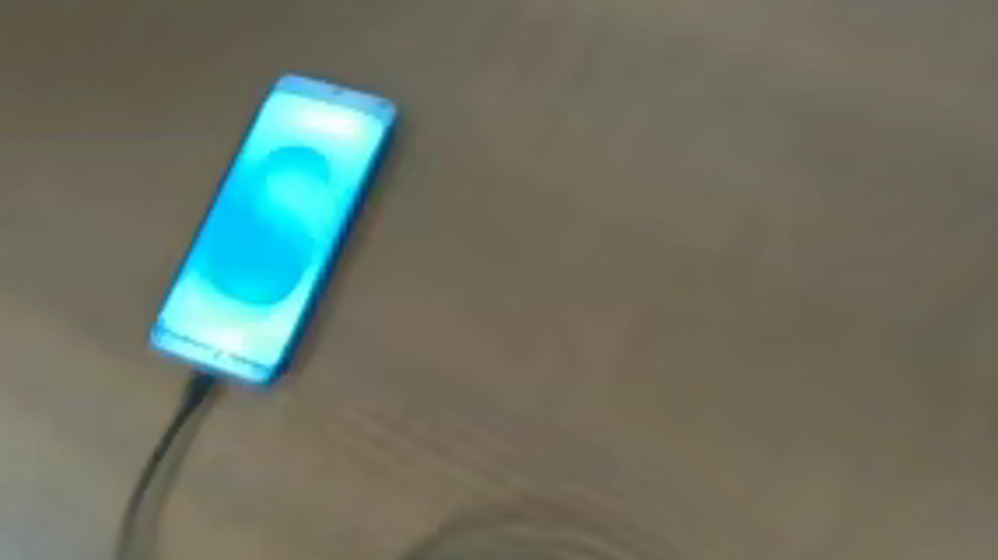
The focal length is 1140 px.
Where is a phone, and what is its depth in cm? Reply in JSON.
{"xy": [278, 222], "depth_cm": 59.6}
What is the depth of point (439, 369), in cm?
56.4
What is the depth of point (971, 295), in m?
0.53
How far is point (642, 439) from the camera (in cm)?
53.6
